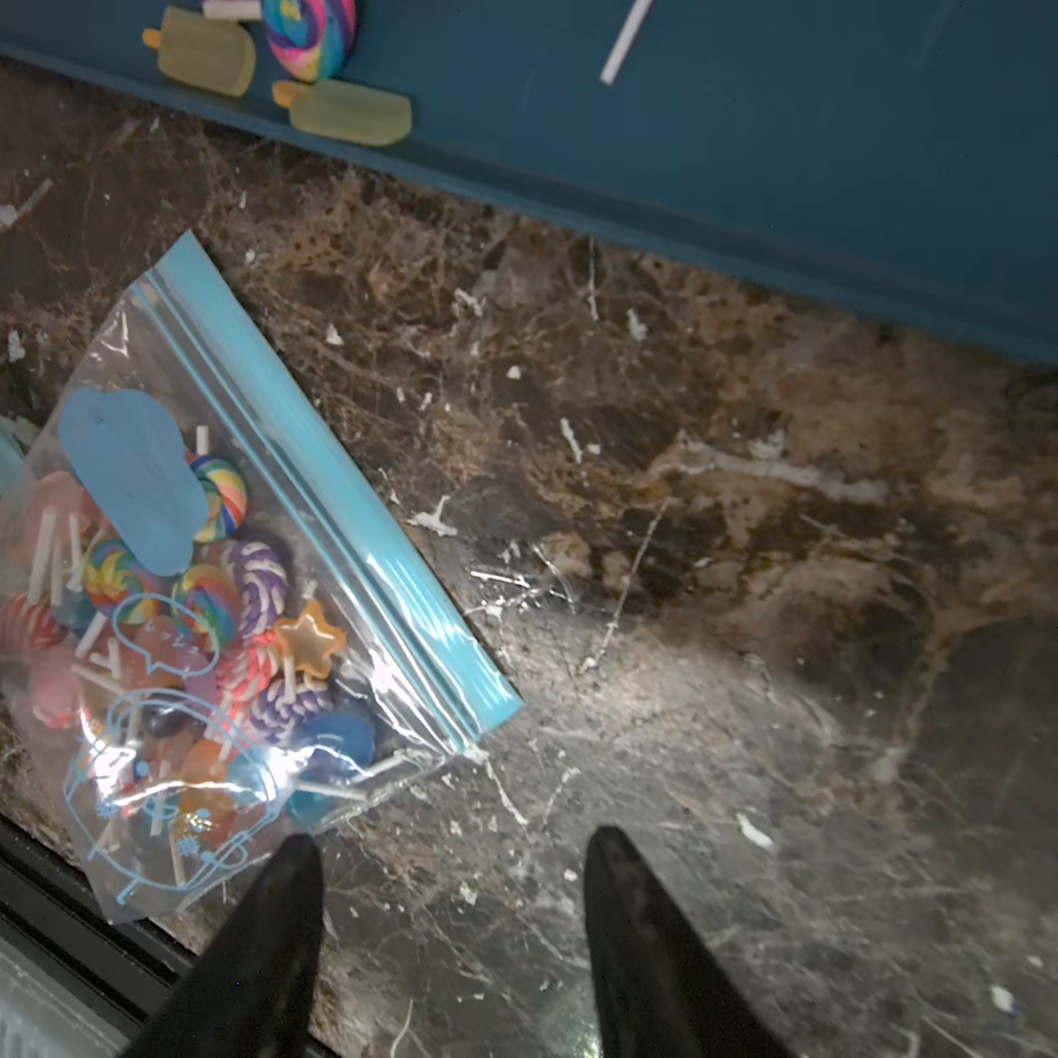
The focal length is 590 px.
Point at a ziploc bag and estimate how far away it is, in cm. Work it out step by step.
Position in the image: (240, 659)
Opposite edges: (46, 427), (327, 826)
Size in the image = √((327 - 46)² + (826 - 427)²) = 488 px
True size ≈ 14.1 cm
Depth = focal length × true size / size in the image = 590 × 14.1 / 488 = 17.0 cm
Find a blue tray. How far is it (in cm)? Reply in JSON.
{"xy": [1022, 178], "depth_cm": 10.2}
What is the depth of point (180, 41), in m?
0.152
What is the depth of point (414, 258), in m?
0.148
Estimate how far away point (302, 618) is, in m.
0.176
